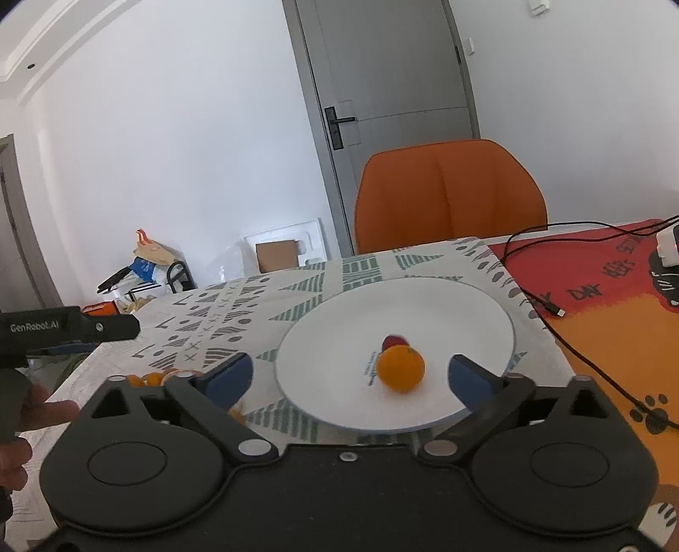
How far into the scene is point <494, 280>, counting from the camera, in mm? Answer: 353
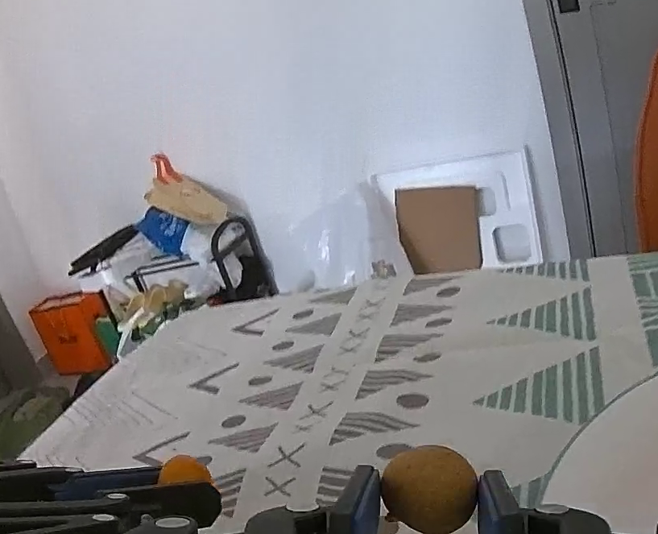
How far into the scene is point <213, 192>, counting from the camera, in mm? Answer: 2014
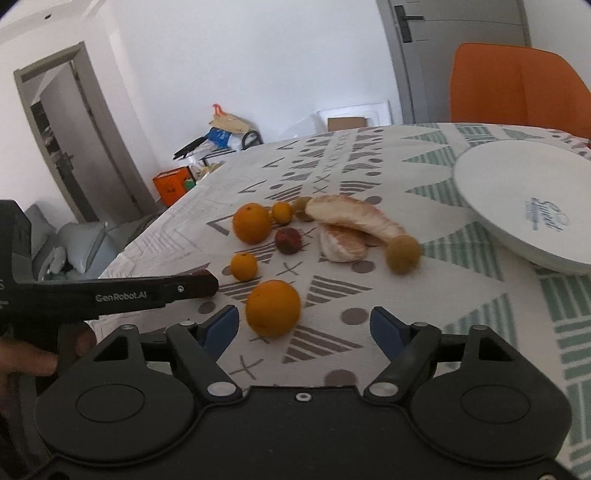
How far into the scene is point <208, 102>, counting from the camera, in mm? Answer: 1796
